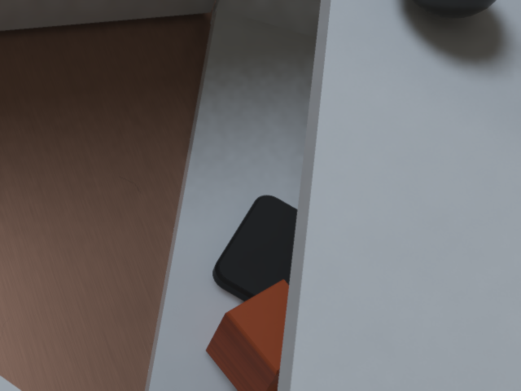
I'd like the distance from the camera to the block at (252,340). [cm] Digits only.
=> 66.3
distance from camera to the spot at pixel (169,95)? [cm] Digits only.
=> 81.2
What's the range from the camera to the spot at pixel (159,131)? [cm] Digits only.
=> 79.4
